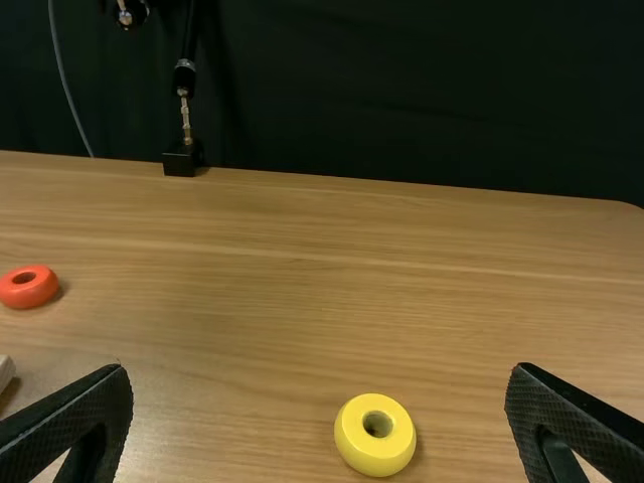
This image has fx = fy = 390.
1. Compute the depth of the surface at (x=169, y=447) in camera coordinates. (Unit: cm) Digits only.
23.4
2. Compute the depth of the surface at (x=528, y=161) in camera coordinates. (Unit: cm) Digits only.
66.4
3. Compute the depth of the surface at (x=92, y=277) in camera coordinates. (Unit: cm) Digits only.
36.9
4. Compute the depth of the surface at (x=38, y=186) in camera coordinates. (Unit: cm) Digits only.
52.6
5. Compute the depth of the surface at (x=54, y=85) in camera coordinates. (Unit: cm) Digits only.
68.4
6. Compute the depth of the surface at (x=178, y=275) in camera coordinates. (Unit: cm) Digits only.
37.8
